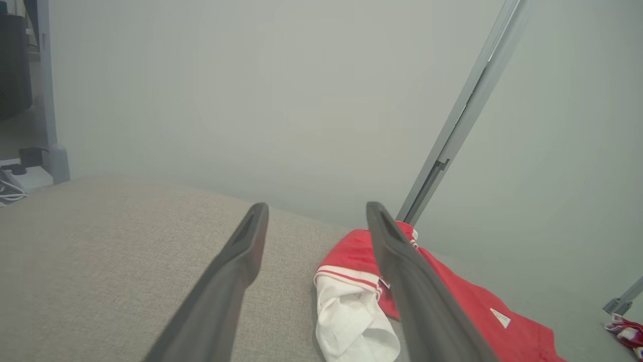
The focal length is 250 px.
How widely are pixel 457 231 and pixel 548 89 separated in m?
0.441

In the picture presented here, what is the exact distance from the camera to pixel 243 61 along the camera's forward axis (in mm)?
550

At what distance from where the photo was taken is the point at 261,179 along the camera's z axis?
673 millimetres

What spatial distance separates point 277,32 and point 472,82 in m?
0.475

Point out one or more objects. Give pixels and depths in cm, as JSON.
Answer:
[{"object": "jersey", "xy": [477, 305], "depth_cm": 30.5}]

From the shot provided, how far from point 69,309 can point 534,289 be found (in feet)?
2.210

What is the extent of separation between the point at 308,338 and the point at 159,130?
622 mm

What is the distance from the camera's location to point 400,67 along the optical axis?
1.869ft

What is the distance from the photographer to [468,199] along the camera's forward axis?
0.718m

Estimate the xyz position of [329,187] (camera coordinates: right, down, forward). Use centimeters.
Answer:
(2.1, -1.7, 69.1)

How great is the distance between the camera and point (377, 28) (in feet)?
1.752

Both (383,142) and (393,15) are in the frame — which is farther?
(383,142)

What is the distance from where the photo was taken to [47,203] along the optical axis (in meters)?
0.289

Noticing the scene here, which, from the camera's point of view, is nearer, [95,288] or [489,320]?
[95,288]

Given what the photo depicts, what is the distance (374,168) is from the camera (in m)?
0.673

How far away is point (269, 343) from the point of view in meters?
0.208

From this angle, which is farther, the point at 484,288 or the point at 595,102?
the point at 595,102

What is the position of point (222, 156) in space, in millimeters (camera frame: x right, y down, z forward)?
(-259, -96, 642)
